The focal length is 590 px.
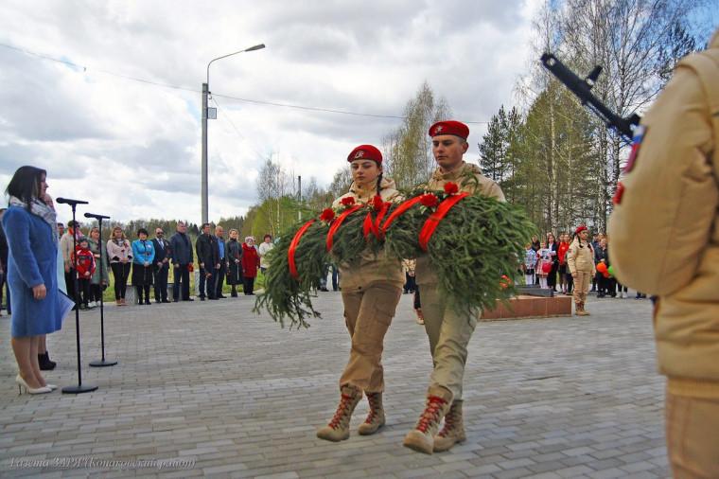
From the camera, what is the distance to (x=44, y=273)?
234 inches

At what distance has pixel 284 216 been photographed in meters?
5.27

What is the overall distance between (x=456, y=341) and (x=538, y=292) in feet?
32.0

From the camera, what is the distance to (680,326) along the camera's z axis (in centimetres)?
170

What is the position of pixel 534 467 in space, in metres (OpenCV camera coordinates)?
(1.09, 1.42, 3.68)

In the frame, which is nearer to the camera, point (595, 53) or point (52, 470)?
point (52, 470)

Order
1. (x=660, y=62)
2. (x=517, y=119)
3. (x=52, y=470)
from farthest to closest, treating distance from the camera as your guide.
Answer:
(x=517, y=119) > (x=660, y=62) > (x=52, y=470)

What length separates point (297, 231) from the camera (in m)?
4.67

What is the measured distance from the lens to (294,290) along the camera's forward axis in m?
4.56

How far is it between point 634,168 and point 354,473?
2616mm

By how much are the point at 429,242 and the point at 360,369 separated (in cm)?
105

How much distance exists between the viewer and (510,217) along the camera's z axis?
3.83m

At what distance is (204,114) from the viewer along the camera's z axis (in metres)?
19.8

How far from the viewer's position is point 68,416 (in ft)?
16.3

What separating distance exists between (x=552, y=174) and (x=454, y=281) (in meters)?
29.6

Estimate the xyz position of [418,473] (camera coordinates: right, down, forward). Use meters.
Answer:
(0.36, 1.42, 3.58)

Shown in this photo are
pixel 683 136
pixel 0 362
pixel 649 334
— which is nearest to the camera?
pixel 683 136

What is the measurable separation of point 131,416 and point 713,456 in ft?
14.8

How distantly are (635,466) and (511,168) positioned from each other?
150 feet

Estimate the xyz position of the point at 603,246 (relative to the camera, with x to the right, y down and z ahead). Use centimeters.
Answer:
(750, 22, 1816)

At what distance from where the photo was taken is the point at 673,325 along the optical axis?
1.73 metres

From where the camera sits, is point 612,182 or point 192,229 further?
point 192,229

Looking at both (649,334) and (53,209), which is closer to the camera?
(53,209)
